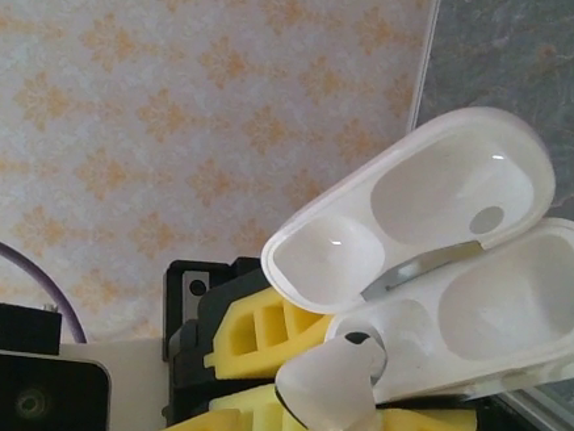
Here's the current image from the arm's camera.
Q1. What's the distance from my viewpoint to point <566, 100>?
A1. roughly 41.5 cm

